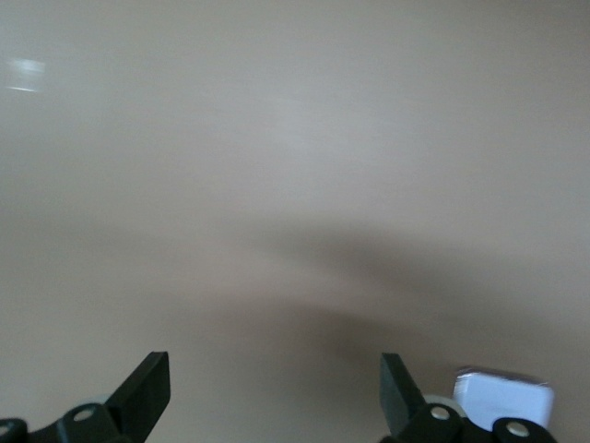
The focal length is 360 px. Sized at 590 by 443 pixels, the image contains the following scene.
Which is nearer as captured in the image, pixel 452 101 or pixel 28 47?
pixel 452 101

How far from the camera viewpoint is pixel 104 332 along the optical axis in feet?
1.295

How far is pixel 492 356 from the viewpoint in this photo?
0.333 m

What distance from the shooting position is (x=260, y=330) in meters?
0.365

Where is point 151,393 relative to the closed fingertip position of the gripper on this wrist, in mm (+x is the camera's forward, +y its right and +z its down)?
(-32, -44, 0)

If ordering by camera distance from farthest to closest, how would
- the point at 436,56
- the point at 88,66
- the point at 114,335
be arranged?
the point at 114,335 > the point at 88,66 > the point at 436,56

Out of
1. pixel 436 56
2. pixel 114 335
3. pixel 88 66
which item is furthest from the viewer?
pixel 114 335

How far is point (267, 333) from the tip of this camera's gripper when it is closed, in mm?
207

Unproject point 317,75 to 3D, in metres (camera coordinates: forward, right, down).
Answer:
(0.322, 0.018, -0.136)

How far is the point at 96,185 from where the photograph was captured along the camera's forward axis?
1.220ft

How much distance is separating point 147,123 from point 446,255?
31.4 cm

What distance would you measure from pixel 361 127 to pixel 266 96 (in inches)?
3.65

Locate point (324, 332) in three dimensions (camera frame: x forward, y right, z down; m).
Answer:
(0.355, 0.027, 0.106)

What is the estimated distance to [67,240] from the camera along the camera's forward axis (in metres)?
0.386

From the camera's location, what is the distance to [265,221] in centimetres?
34.9

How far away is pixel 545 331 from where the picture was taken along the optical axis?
322 millimetres

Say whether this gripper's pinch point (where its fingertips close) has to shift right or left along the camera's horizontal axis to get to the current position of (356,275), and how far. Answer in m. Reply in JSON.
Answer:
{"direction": "right", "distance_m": 0.066}

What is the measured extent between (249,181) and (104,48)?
0.641ft

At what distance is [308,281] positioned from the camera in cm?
35.1

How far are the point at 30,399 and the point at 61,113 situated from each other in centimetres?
33.5

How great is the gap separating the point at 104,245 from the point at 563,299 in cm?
45.1

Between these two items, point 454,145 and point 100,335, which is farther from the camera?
point 100,335

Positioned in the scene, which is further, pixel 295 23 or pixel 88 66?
pixel 88 66

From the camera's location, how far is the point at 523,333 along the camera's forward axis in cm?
32.5

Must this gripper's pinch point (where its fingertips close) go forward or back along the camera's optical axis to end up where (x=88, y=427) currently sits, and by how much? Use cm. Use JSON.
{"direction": "back", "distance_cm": 6.6}

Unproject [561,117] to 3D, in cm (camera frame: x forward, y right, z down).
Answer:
(29.6, 22.1, -9.0)

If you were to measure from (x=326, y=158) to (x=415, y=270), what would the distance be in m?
0.133
